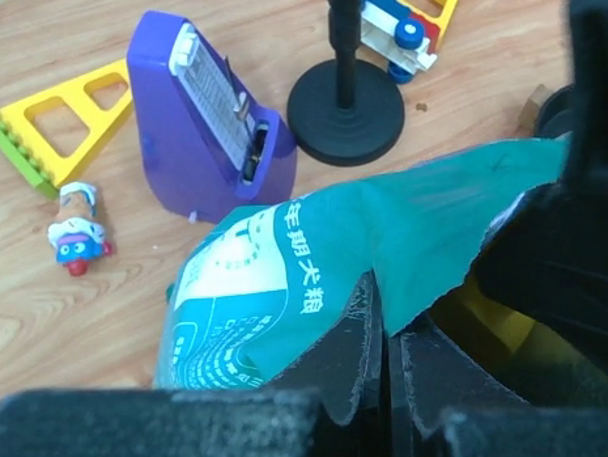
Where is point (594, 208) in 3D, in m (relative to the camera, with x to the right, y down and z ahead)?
(0.060, -0.004, 0.109)

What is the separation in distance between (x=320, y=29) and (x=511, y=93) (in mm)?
201

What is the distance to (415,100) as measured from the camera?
53.5cm

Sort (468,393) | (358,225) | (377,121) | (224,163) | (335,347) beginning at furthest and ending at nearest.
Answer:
(377,121) → (224,163) → (358,225) → (335,347) → (468,393)

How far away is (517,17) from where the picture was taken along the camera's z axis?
0.557 metres

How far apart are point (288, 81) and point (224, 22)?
0.094m

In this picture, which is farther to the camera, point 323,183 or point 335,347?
point 323,183

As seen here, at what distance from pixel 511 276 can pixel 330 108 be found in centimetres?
39.1

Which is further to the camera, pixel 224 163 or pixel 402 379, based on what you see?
pixel 224 163

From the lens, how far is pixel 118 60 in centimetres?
57.2

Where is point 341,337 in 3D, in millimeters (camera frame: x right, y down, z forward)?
(7, 19, 100)

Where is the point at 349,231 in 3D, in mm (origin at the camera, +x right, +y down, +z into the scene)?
(13, 1, 159)

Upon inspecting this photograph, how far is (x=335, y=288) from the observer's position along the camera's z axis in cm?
15.9

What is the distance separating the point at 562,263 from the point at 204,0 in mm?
543

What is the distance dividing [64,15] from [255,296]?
0.520 m

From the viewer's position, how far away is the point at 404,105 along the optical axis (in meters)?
0.535

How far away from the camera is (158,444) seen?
34 millimetres

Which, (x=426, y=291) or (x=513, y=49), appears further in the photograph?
(x=513, y=49)

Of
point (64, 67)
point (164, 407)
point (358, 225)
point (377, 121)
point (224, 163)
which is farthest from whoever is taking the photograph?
point (64, 67)

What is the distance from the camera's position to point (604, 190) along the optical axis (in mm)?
92

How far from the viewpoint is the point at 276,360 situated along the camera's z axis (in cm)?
15.8

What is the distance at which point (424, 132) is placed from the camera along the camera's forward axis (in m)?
0.523

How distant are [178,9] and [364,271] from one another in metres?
0.516
